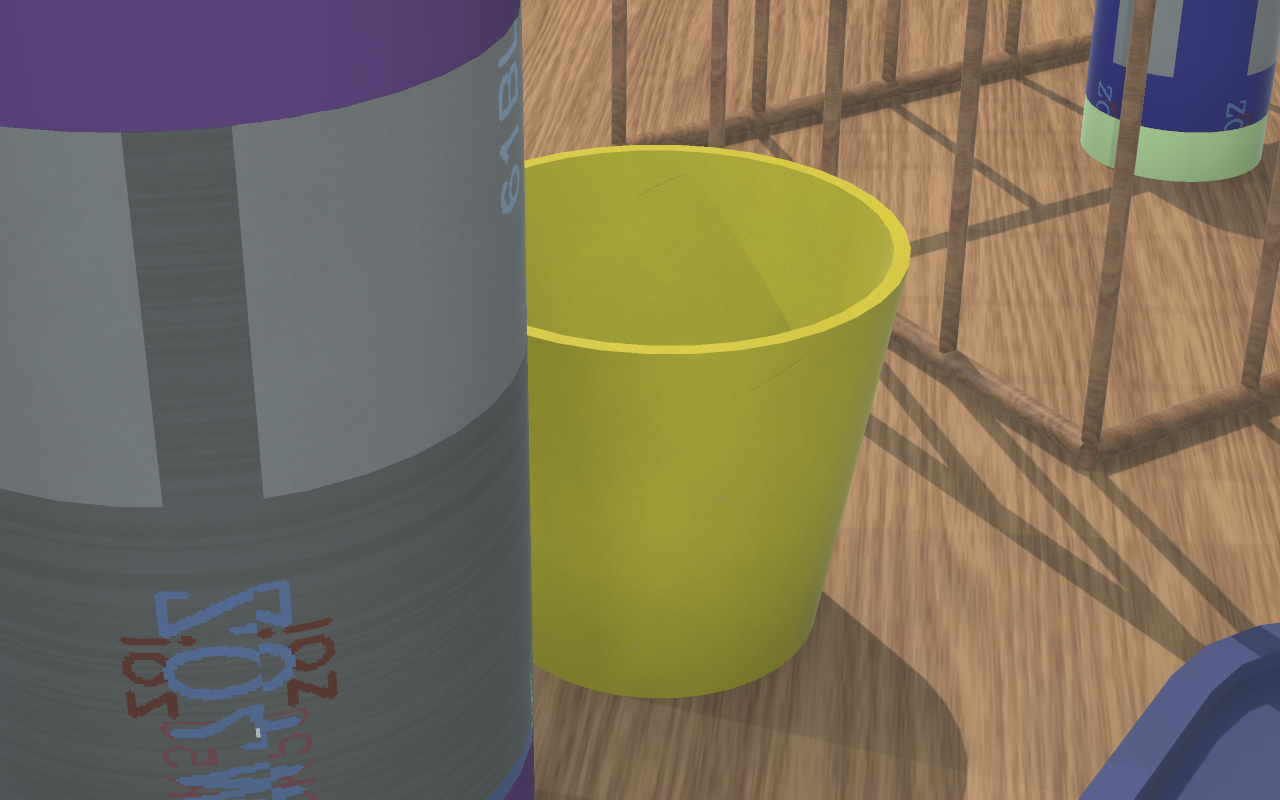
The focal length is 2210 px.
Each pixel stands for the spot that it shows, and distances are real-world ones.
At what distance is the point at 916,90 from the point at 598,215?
266mm

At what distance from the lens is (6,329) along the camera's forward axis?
0.849 ft

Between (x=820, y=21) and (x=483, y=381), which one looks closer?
(x=483, y=381)

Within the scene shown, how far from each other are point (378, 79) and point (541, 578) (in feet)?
0.54

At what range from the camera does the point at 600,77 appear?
2.278ft

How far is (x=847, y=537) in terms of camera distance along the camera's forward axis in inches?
18.13

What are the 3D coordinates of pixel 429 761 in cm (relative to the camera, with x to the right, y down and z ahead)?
(-2.9, 5.0, 30.3)

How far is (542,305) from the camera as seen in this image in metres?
0.44

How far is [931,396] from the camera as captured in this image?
20.25 inches

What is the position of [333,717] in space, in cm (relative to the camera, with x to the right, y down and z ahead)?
(-4.0, 4.2, 28.9)

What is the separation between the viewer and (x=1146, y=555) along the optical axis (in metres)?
0.46

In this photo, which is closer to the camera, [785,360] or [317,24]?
[317,24]

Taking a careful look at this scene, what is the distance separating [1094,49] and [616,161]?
244mm

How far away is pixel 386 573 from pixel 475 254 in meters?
0.04

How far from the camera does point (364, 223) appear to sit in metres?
0.26

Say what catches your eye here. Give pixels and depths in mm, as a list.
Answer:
- cup [694, 440]: 373 mm

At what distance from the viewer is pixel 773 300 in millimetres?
439

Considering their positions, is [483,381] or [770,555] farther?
[770,555]
